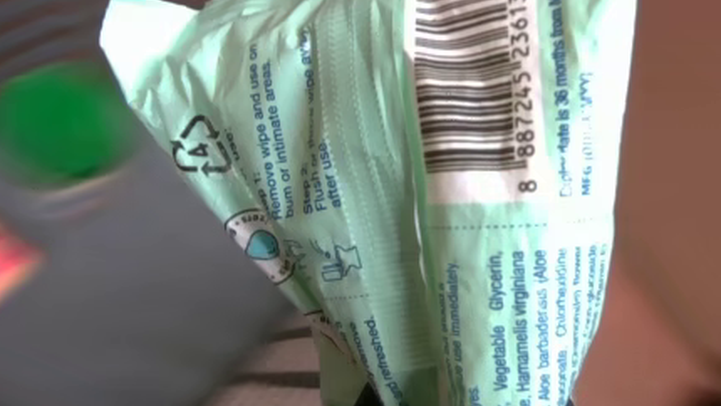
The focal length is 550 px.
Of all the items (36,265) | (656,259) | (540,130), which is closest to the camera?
(540,130)

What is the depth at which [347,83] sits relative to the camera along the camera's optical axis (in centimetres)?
6.8

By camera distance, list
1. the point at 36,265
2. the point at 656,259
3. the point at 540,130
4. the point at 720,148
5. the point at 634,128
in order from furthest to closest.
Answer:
1. the point at 656,259
2. the point at 634,128
3. the point at 720,148
4. the point at 36,265
5. the point at 540,130

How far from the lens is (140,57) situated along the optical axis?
8.3 centimetres

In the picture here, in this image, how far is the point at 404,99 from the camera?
6.5 centimetres

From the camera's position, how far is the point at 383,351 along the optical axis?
71 millimetres

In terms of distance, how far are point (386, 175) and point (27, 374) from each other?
0.381m

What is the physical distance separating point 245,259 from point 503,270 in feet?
1.285

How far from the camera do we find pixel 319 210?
0.233 feet

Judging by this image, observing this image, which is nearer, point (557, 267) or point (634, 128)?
point (557, 267)

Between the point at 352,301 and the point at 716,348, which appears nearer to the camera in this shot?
the point at 352,301

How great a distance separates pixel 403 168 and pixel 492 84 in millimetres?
14

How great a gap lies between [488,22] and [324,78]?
2.1 centimetres

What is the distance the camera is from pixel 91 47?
17.27 inches

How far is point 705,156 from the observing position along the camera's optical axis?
0.483m

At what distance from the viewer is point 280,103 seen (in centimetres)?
7.3

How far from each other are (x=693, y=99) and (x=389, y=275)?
0.504m

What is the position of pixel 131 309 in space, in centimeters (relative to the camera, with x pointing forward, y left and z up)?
(39.7, 15.7, -7.4)

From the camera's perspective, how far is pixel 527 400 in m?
0.059

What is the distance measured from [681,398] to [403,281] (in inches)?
26.59

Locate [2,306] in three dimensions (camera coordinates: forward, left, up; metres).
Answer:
(0.373, 0.225, -0.066)

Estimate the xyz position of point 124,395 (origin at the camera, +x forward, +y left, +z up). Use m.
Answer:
(0.377, 0.154, -0.127)

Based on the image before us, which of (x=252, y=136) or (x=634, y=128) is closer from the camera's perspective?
(x=252, y=136)
